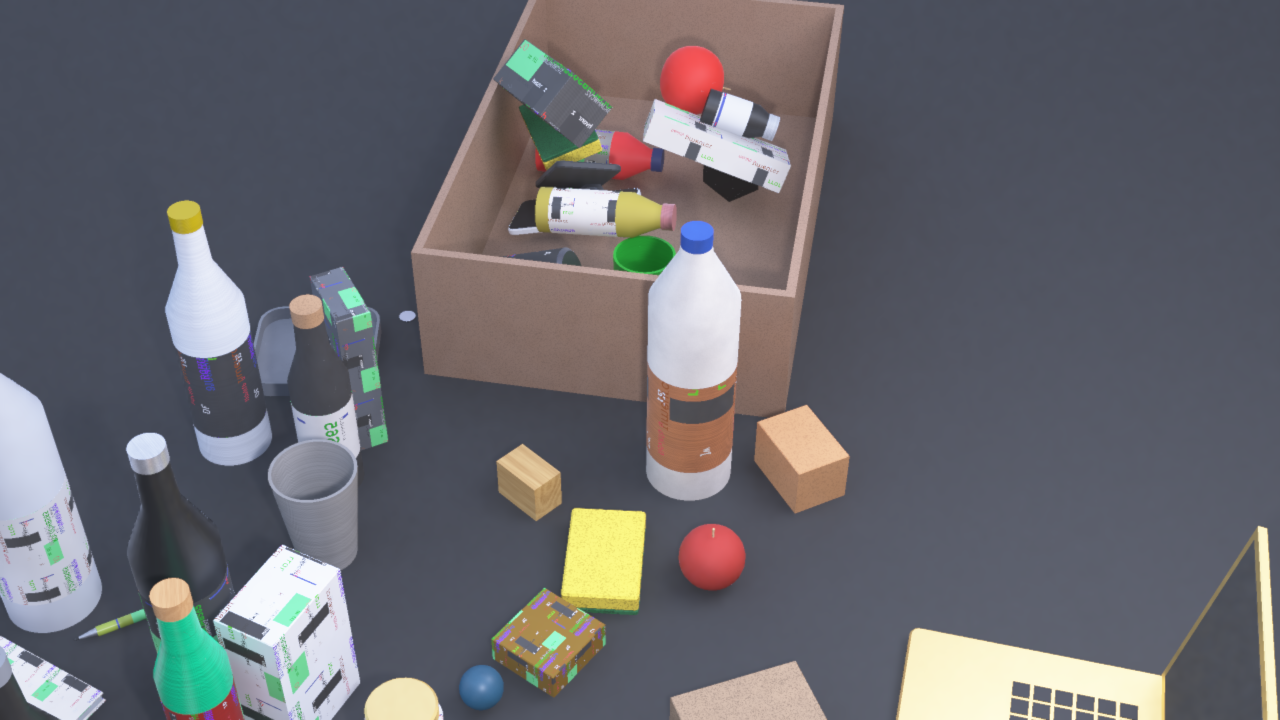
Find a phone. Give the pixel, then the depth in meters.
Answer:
[577,174], 1.879 meters

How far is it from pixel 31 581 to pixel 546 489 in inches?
19.16

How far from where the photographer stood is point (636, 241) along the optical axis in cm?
181.3

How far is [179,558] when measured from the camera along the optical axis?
1310 millimetres

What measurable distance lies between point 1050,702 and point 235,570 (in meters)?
0.78

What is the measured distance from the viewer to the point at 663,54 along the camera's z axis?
213.8 cm

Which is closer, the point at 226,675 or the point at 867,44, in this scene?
the point at 226,675

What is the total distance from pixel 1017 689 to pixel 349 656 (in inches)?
23.64

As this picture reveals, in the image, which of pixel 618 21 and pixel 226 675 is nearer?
pixel 226 675

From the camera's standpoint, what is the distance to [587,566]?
1535 millimetres

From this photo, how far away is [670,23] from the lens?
6.908 ft

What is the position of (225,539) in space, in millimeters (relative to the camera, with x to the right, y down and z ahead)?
(-412, 178, 1592)

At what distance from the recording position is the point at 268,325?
1.83 metres

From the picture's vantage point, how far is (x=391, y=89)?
7.260 ft

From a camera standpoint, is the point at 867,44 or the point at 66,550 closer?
the point at 66,550

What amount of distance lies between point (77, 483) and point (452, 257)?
450mm

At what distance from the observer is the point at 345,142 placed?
211.5 cm

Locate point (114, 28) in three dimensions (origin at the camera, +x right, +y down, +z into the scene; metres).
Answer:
(-0.765, -0.482, 2.331)
